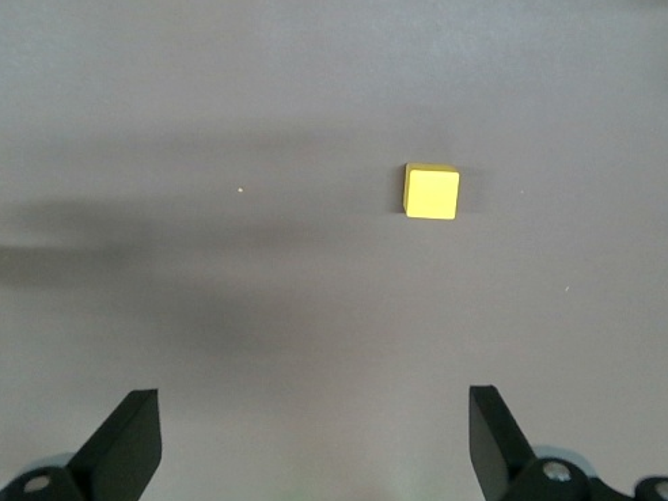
Relative to the gripper, how far over to the left or right is the small bright yellow cube?
Answer:
That's 9.6 cm right.
I need the approach-axis distance from the fingertips to the small bright yellow cube.
Answer:
Roughly 37.6 cm.
